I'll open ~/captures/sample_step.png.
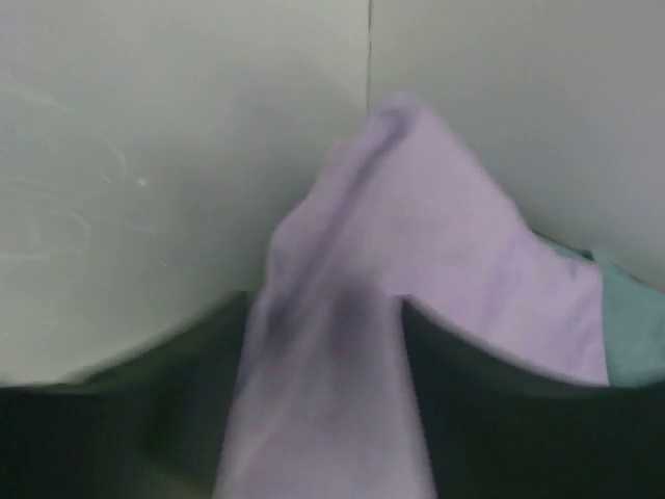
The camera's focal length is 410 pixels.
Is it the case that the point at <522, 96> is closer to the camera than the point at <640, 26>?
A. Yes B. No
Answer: B. No
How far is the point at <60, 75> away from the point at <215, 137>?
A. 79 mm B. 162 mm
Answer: A. 79 mm
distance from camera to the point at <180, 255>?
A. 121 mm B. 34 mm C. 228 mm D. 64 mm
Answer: C. 228 mm
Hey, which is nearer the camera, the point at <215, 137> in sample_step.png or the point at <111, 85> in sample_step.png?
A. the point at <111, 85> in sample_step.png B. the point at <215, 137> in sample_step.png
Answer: A. the point at <111, 85> in sample_step.png
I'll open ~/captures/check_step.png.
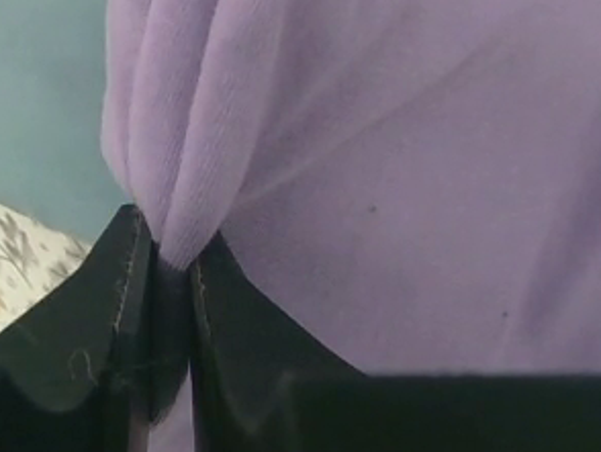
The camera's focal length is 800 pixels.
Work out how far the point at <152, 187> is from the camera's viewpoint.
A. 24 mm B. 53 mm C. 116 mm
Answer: C. 116 mm
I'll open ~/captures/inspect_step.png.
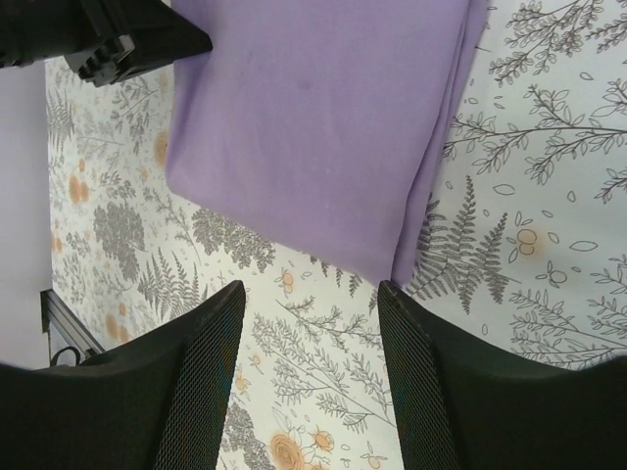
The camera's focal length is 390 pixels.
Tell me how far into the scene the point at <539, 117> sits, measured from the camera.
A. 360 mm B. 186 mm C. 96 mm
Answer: B. 186 mm
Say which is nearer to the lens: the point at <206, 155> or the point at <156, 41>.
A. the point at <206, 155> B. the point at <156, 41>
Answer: B. the point at <156, 41>
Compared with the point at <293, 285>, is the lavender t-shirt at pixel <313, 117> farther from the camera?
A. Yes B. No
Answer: B. No
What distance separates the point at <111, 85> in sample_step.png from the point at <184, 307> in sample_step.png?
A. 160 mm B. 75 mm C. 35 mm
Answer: A. 160 mm
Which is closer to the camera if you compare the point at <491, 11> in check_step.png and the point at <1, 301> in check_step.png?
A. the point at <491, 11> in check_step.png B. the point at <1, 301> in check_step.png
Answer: A. the point at <491, 11> in check_step.png
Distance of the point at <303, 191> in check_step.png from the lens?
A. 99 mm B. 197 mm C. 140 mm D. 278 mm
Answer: C. 140 mm
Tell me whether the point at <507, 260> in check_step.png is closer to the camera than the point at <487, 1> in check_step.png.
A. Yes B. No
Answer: B. No
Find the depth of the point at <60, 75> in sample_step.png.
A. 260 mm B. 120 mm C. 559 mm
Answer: B. 120 mm
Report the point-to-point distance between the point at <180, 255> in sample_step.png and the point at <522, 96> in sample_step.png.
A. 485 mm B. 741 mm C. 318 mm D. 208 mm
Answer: D. 208 mm
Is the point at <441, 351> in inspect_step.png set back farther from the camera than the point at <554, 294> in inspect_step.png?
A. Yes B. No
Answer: B. No
